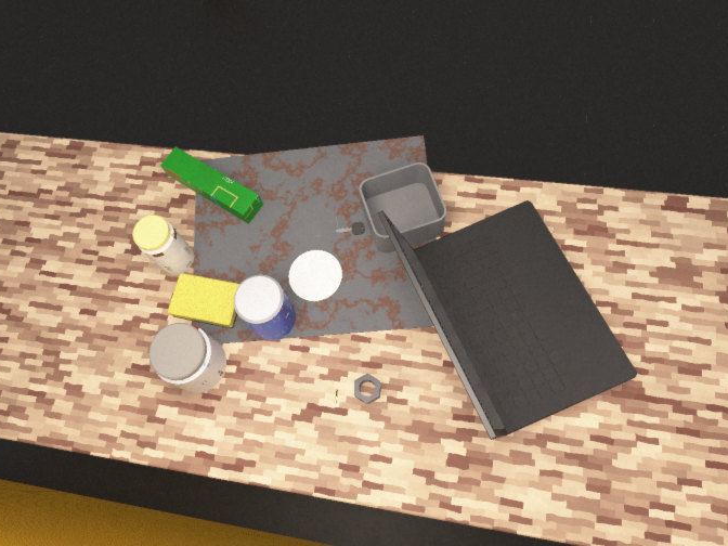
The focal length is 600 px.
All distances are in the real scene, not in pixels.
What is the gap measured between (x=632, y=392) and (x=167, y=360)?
2.196 ft

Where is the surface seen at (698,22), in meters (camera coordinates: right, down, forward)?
(1.109, -0.834, 2.046)

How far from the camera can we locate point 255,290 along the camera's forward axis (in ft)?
2.813

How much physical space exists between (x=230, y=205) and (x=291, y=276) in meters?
0.160

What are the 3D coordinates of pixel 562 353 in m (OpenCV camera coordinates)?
(0.292, 0.119, 0.896)

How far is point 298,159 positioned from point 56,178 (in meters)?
0.454

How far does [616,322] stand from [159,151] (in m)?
0.830

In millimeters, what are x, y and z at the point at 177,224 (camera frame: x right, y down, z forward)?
(-327, -84, 1029)

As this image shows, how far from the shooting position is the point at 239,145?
201.0cm

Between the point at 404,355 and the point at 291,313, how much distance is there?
7.30 inches

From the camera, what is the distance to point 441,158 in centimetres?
193.9

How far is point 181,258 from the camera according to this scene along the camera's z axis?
95.2 centimetres

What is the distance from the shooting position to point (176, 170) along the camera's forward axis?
102.0 centimetres

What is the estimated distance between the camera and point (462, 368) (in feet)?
2.338

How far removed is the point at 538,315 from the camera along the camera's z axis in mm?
918

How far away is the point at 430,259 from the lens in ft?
3.147

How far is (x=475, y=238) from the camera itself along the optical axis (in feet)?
3.170

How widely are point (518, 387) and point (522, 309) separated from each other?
0.119 meters

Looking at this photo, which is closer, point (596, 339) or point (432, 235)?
point (596, 339)
